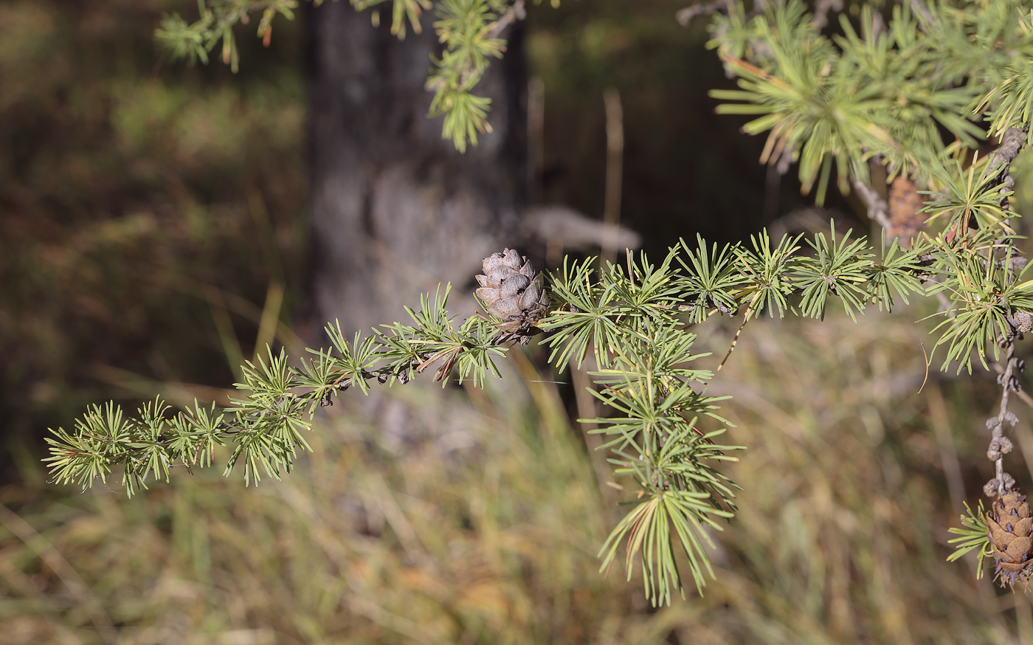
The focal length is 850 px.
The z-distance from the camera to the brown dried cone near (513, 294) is 268 millimetres.
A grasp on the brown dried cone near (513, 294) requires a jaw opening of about 19 millimetres.
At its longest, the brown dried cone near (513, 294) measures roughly 30 millimetres.
